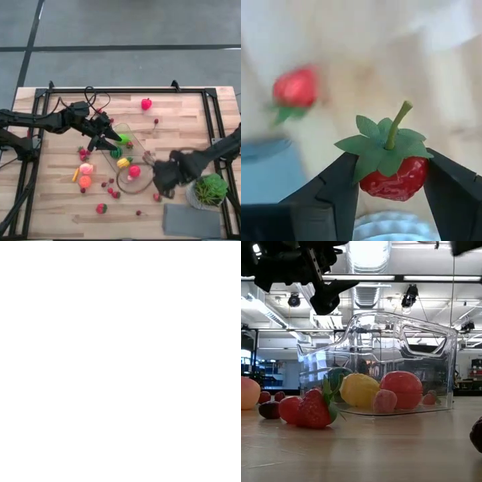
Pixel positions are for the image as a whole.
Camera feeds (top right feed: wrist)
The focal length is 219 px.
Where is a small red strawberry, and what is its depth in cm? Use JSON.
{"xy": [392, 180], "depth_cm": 8.3}
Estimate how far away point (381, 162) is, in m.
0.085
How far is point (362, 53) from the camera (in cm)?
17.3
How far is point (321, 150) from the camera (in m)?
0.191
